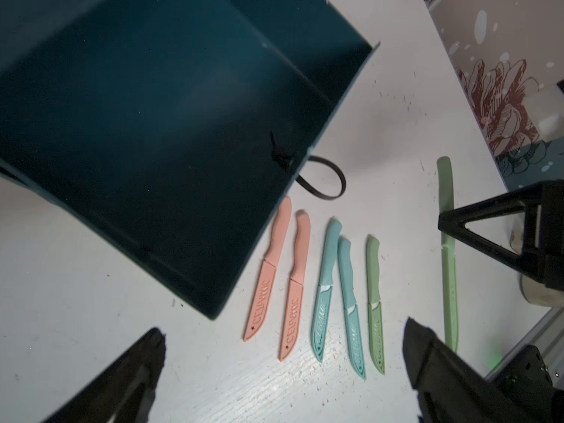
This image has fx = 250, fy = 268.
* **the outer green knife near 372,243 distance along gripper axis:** 250 mm
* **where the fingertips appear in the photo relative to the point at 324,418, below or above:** above
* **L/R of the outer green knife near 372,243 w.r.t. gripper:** right
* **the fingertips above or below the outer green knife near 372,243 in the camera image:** below
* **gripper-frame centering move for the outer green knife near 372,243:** right by 135 mm and down by 148 mm
